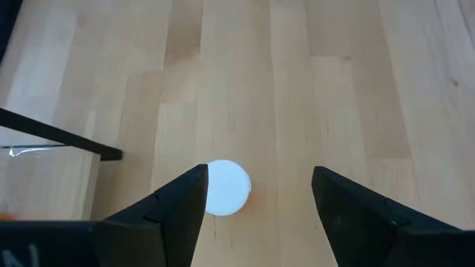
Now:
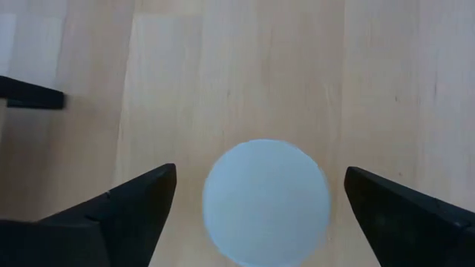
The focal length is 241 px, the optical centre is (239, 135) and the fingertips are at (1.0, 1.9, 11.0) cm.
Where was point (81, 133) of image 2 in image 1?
[131, 173]
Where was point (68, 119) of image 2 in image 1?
[124, 166]
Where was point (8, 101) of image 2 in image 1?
[100, 156]
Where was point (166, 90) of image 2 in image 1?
[178, 145]
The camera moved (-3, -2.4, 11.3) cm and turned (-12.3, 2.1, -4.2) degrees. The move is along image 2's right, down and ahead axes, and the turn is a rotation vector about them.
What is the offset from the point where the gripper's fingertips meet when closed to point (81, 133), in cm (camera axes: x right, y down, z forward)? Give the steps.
Same point in image 1: (131, 173)
Lens distortion: small
With the camera's turn undone = (131, 173) rotated by (12.3, -2.1, 4.2) degrees = (120, 113)
Parallax in x = 120 − 81 = 39 px
Pixels from centre = 120 − 239 = -119 px
Depth = (focal length × move right − pixels from centre × move ahead) ÷ parallax = (241 × (-3) − (-119) × 11.3) ÷ 39 = (-723 − (-1344.7)) ÷ 39 = 621.7 ÷ 39 = 15.9 cm
Right of the camera = (x − centre x) × depth ÷ focal length = (81 − 239) × 15.9 ÷ 241 = -10.4 cm
Down from the camera = (y − centre y) × depth ÷ focal length = (133 − 135) × 15.9 ÷ 241 = -0.1 cm
Offset = (right, down, depth) − fingertips = (-10.4, -0.1, 15.9) − (1.0, 1.9, 11.0) = (-11.4, -2.0, 4.9) cm
Between the fingers? no
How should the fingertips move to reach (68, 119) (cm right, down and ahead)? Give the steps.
Same point in image 1: (124, 166)
Lens distortion: small
With the camera's turn undone = (124, 166) rotated by (12.3, -2.1, 4.2) degrees = (113, 105)
Parallax in x = 113 − 68 = 45 px
Pixels from centre = 113 − 239 = -126 px
Depth = (focal length × move right − pixels from centre × move ahead) ÷ parallax = (241 × (-3) − (-126) × 11.3) ÷ 45 = (-723 − (-1423.8)) ÷ 45 = 700.8 ÷ 45 = 15.6 cm
Right of the camera = (x − centre x) × depth ÷ focal length = (68 − 239) × 15.6 ÷ 241 = -11.1 cm
Down from the camera = (y − centre y) × depth ÷ focal length = (119 − 135) × 15.6 ÷ 241 = -1.0 cm
Offset = (right, down, depth) − fingertips = (-11.1, -1.0, 15.6) − (1.0, 1.9, 11.0) = (-12.1, -2.9, 4.6) cm
Between the fingers? no
